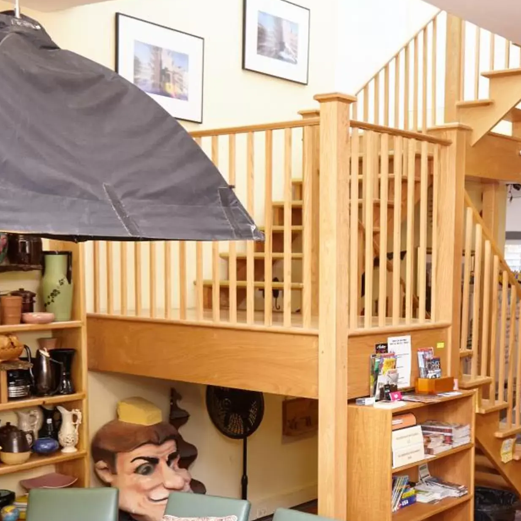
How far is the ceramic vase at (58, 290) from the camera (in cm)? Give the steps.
Endpoints: (56, 251), (56, 321)
Actual span ≈ 36.8 cm
Apparent span = 321 - 251 = 70 px
Focal length ≈ 860 px
Depth = focal length × actual span / apparent span = 860 × 36.8 / 70 = 452.1 cm
